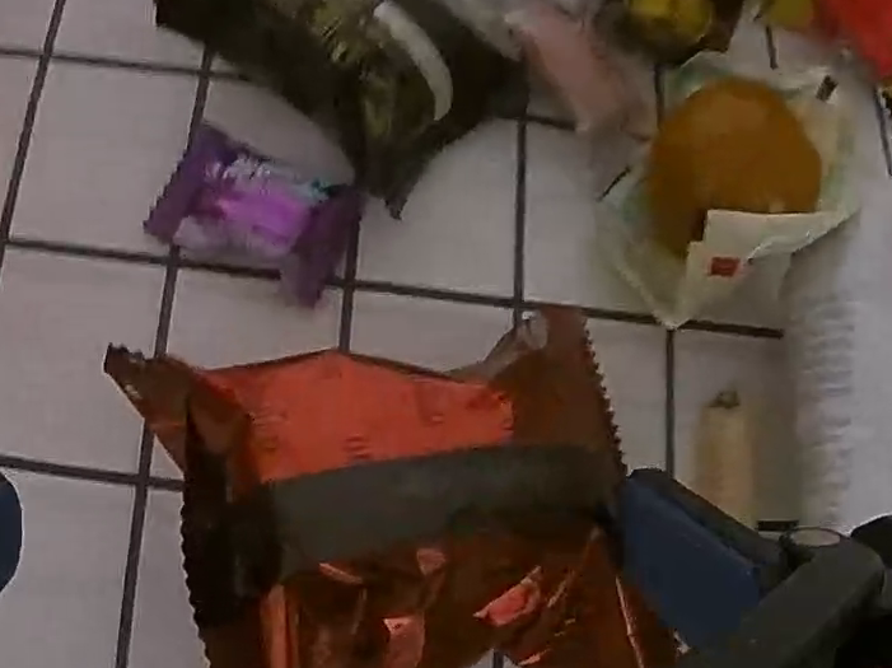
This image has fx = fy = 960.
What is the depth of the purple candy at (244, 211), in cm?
20.4
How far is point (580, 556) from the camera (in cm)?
13.6
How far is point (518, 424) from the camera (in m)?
0.148
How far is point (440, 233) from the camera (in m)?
0.210
